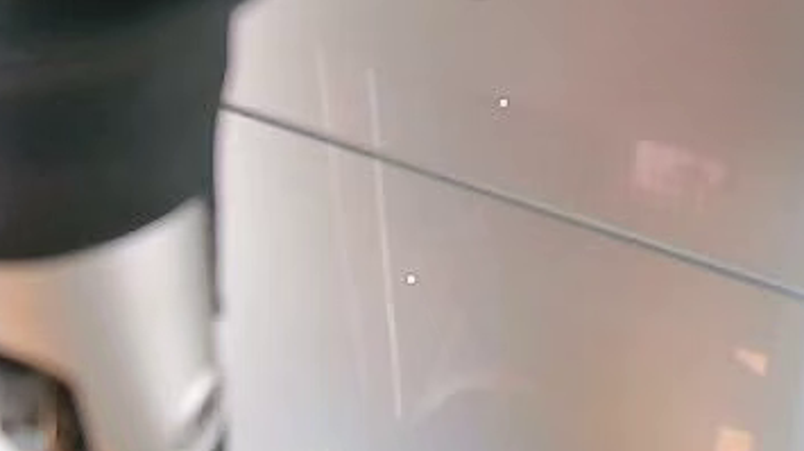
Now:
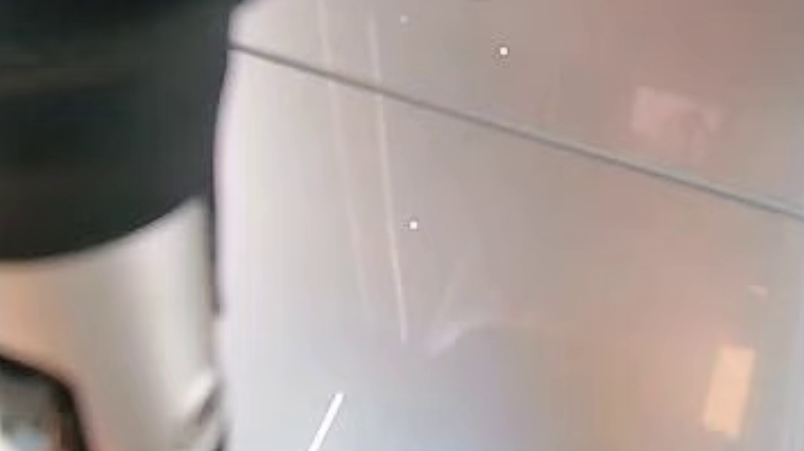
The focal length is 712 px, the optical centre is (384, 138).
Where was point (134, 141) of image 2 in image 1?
on the gripper
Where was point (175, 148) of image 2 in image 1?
on the gripper
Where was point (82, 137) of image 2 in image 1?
on the gripper
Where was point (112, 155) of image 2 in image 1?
on the gripper
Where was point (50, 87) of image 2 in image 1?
on the gripper
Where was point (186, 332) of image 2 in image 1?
on the gripper
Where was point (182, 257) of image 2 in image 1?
on the gripper
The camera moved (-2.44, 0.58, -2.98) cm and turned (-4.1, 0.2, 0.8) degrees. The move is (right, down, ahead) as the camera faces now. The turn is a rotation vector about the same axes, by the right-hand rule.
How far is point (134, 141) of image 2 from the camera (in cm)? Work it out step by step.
Same point in image 1: it moves with the camera, so can't triangulate
Depth by eye ≈ 6.7 cm
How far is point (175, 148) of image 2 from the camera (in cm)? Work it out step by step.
Same point in image 1: it moves with the camera, so can't triangulate
Depth by eye ≈ 7.0 cm
